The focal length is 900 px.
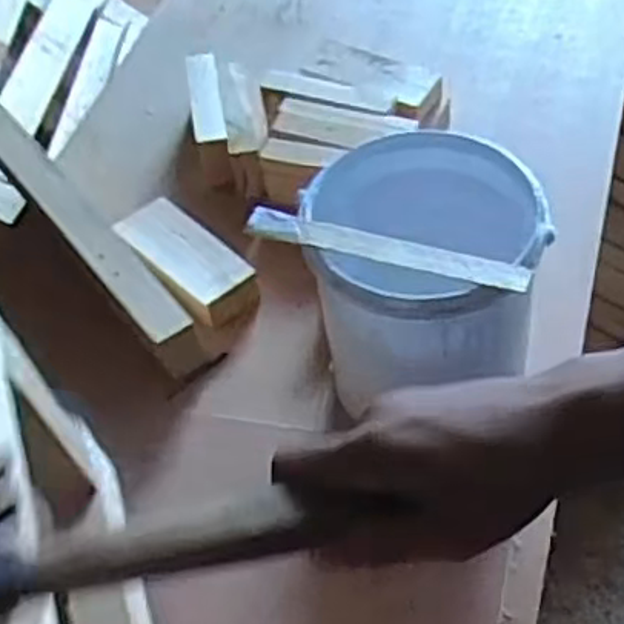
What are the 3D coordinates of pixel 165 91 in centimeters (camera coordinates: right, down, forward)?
(-16.7, -25.7, 116.5)

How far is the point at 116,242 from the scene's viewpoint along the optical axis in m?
0.914

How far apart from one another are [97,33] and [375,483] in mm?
1553

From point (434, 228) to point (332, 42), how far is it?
390mm

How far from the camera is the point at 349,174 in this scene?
0.760m

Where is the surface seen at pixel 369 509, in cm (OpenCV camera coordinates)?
(2.4, 8.2, 37.1)

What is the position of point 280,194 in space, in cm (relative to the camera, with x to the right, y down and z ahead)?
(-2.8, -11.9, 98.0)

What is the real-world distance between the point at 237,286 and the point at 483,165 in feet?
0.873

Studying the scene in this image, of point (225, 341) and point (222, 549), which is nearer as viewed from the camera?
point (222, 549)

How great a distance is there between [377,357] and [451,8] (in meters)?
0.682

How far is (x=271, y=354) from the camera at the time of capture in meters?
0.849

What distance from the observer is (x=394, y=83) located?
1.017m

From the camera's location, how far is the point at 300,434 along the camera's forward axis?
794mm

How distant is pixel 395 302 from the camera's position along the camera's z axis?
2.058ft

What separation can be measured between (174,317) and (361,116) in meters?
0.310

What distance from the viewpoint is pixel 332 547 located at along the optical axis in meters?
0.374

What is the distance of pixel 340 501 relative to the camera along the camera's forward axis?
0.371 meters

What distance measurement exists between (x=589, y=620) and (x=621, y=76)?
877mm

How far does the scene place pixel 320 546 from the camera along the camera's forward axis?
14.71 inches

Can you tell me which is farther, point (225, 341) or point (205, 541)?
point (225, 341)
